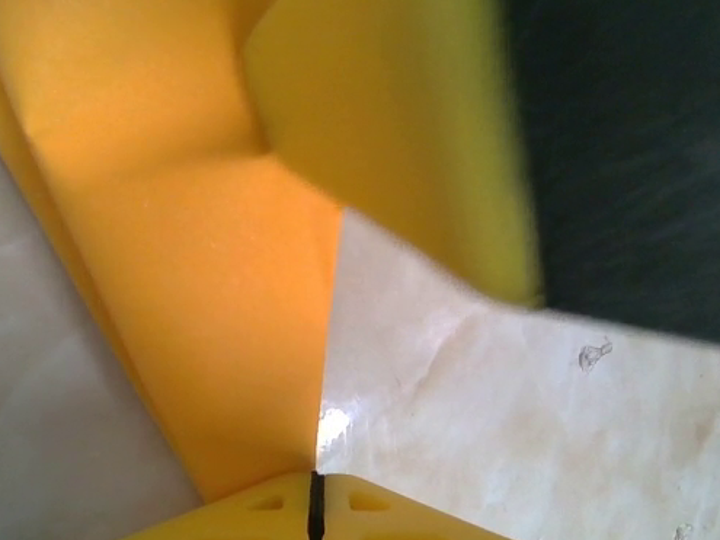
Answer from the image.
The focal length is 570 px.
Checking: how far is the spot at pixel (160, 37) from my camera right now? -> Around 7.3 cm.
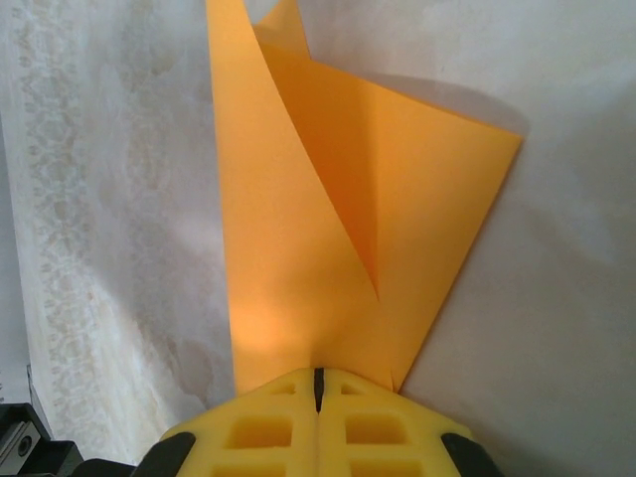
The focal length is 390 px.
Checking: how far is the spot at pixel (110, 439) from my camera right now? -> Around 27.0 cm.
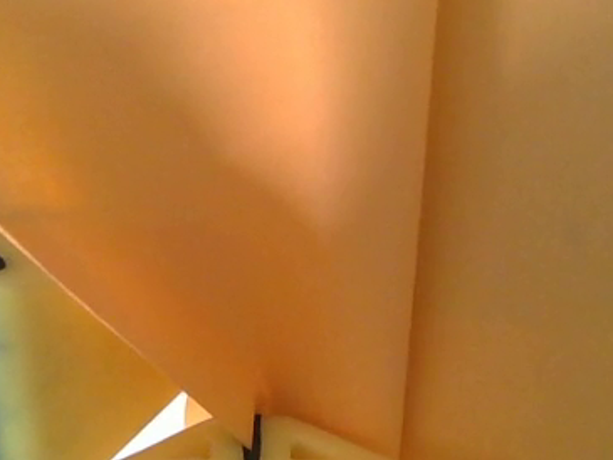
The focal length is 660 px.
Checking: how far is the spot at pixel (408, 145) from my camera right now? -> Around 7.7 cm.
